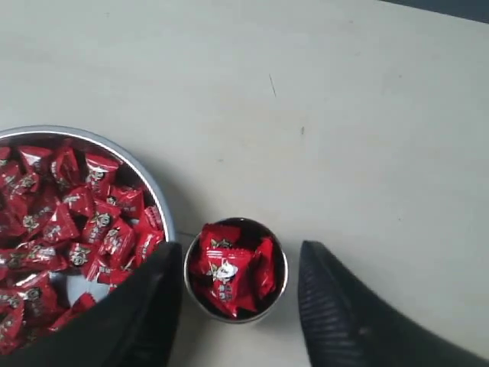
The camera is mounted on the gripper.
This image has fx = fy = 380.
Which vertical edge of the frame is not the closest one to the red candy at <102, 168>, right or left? Right.
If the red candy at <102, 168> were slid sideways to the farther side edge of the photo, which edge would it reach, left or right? Right.
